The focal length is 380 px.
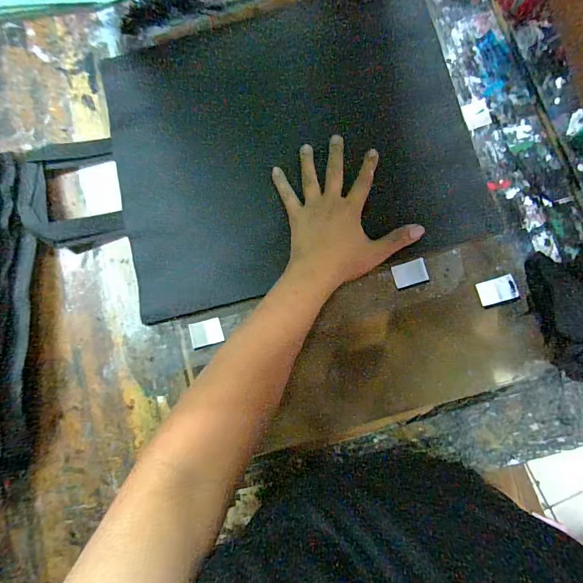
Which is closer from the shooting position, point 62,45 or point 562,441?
point 562,441

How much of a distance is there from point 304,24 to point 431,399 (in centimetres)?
50.3

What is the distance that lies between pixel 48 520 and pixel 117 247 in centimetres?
33.2

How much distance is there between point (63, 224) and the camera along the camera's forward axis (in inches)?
19.89

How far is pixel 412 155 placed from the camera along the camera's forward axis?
1.485 ft

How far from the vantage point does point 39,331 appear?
481mm

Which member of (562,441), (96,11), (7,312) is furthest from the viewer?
(96,11)

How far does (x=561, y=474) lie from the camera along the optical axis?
3.900 ft

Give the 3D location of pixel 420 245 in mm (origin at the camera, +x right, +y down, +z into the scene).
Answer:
(154, -55, 435)

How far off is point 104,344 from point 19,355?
0.302ft

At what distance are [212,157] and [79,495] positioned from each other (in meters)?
0.44

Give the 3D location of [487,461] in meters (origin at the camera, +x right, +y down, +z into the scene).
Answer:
(0.214, 0.185, 0.405)

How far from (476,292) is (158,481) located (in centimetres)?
36.9

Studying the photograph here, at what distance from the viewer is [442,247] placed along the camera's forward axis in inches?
17.01

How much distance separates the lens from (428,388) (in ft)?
1.41

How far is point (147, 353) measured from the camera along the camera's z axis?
47.9cm

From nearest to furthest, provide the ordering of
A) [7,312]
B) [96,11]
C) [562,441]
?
[562,441]
[7,312]
[96,11]

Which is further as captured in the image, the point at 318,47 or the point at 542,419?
the point at 318,47

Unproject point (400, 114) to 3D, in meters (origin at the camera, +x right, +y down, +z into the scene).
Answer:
(0.137, -0.223, 0.457)

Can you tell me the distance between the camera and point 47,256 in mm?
495

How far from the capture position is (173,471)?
0.966 feet

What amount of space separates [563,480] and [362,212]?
1293 millimetres
